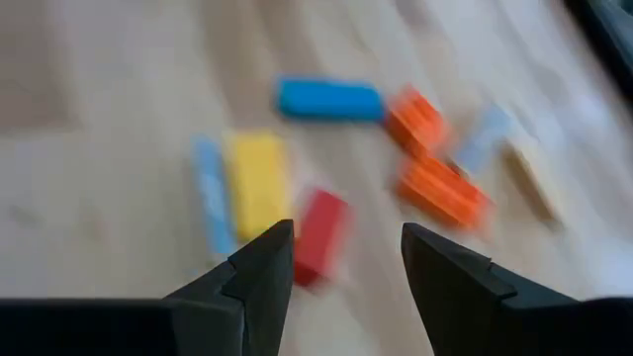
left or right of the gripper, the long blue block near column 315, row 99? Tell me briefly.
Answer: Hmm, left.
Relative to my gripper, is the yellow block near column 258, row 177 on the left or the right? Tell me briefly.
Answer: Left, judging by the image.
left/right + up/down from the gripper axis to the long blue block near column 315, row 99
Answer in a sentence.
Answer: It's 1.5 cm to the left and 3.0 cm up in the gripper's frame.
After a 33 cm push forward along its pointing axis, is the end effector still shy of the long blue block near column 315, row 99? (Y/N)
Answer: N.
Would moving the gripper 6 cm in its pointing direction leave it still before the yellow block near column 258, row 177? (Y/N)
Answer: Y.
